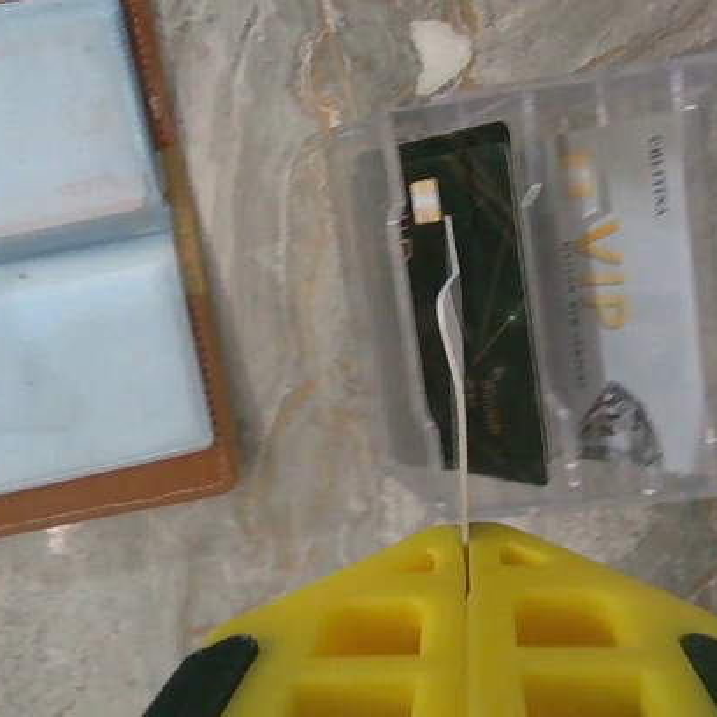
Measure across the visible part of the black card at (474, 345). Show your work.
Real span ≈ 9.0 cm
Edge pixels: (450, 132), (490, 476)
Apparent span = √((490 - 450)² + (476 - 132)²) = 346 px
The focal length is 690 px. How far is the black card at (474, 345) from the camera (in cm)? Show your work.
Distance = focal length · real span / apparent span = 690 · 9.0 / 346 = 17.9 cm
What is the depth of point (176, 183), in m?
0.20
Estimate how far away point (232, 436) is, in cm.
20.4
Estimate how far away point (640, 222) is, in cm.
16.3
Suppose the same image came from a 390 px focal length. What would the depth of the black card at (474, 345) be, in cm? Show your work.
Distance = focal length · real span / apparent span = 390 · 9.0 / 346 = 10.1 cm
